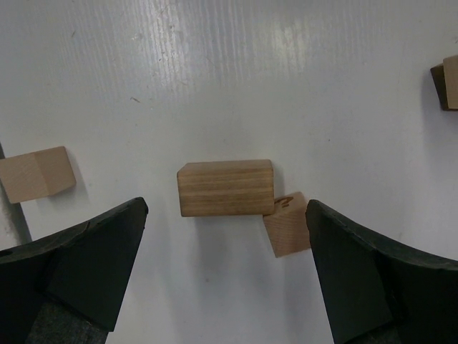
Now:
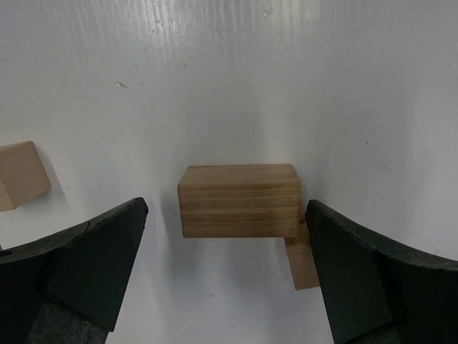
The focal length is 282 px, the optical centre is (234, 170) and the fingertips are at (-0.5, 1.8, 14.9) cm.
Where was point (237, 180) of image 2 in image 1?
[223, 168]
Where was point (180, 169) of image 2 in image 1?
[180, 165]
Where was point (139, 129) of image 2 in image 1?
[149, 134]
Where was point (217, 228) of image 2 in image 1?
[208, 207]
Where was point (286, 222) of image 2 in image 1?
[263, 201]
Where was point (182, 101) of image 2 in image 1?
[181, 111]
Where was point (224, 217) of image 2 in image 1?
[213, 197]
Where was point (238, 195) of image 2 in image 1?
[224, 178]
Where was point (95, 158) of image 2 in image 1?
[113, 158]
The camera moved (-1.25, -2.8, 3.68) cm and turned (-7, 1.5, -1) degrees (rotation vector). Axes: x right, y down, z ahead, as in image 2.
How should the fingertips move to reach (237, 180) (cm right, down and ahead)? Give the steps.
Match in image 1: (223, 168)
Lens distortion: small
Without the rotation = (223, 168) rotated by (7, -1.5, 1) degrees = (216, 133)
Parallax in y = 133 - 180 = -47 px
Pixels from centre = 133 - 170 = -37 px
Depth = (focal length * move down - pixels from centre * move ahead) / parallax = (282 * (-2.8) - (-37) * 3.68) / (-47) = (-789.6 - (-136.16)) / (-47) = -653.44 / (-47) = 13.9 cm
Right of the camera = (x - centre x) * depth / focal length = (237 - 234) * 13.9 / 282 = 0.1 cm
Down from the camera = (y - centre y) * depth / focal length = (180 - 170) * 13.9 / 282 = 0.5 cm
Offset = (right, down, depth) - fingertips = (0.1, 0.5, 13.9) - (-0.5, 1.8, 14.9) = (0.6, -1.3, -1.0) cm
Would closing now pinch that exact spot? maybe
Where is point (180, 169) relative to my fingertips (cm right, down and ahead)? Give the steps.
Match in image 1: (180, 165)
Lens distortion: small
Without the rotation = (180, 165) rotated by (7, -1.5, 1) degrees = (172, 129)
Parallax in y = 129 - 169 = -40 px
Pixels from centre = 129 - 170 = -41 px
Depth = (focal length * move down - pixels from centre * move ahead) / parallax = (282 * (-2.8) - (-41) * 3.68) / (-40) = (-789.6 - (-150.88)) / (-40) = -638.72 / (-40) = 16.0 cm
Right of the camera = (x - centre x) * depth / focal length = (180 - 234) * 16.0 / 282 = -3.1 cm
Down from the camera = (y - centre y) * depth / focal length = (169 - 170) * 16.0 / 282 = -0.1 cm
Offset = (right, down, depth) - fingertips = (-3.1, -0.1, 16.0) - (-0.5, 1.8, 14.9) = (-2.6, -1.9, 1.1) cm
Would closing now pinch that exact spot? no
